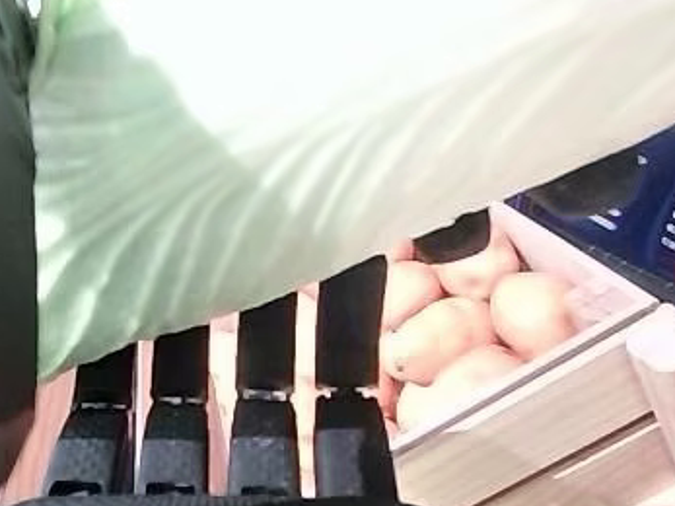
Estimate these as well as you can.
The distance between the lens and the cabbage located at 446,72 is 9.7 cm.
In this photo, of point 660,199 and point 306,113, the one closer to the camera is point 306,113.
The direct distance between the cabbage located at 446,72 and point 306,113 works out to 2.1 cm.
Point 530,109 has a depth from the camera of 10.1 cm.
Along the camera's viewing axis, point 425,125 is 9.9 cm out.
The 3D distance between point 425,125 and point 526,41 comes to 1.7 cm.
